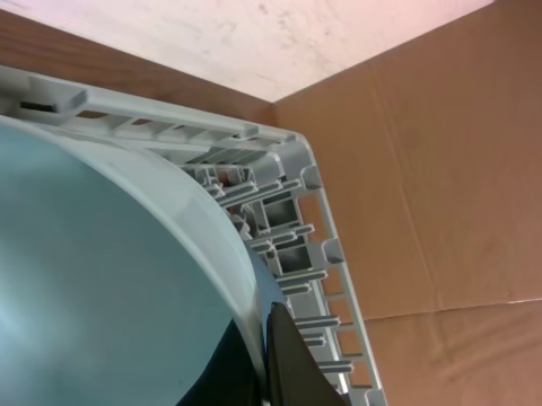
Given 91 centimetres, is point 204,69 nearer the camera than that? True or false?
True.
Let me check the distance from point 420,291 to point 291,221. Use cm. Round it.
About 25 centimetres.
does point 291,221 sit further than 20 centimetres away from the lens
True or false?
True.
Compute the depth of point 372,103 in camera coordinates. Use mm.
I'd estimate 601 millimetres.
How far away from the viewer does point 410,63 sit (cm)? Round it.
That's 57 centimetres.
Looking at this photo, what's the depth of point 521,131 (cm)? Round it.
Somewhere near 51 centimetres.
